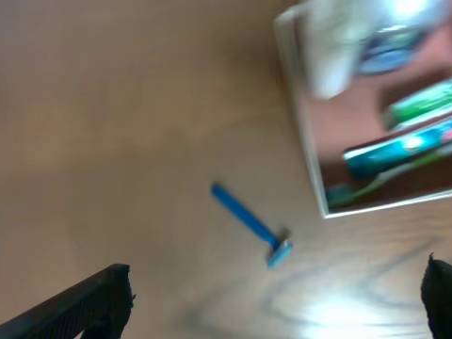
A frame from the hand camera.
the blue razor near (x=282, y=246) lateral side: right
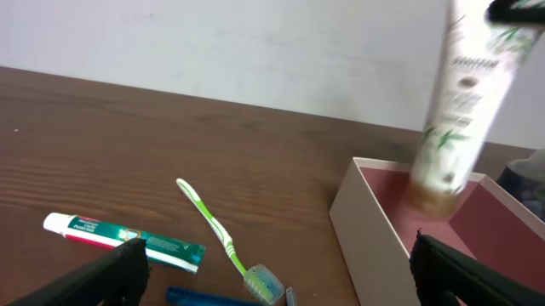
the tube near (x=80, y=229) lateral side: left
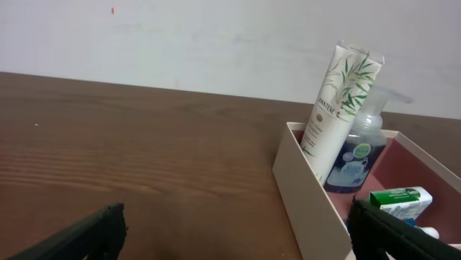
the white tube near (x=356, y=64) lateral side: right
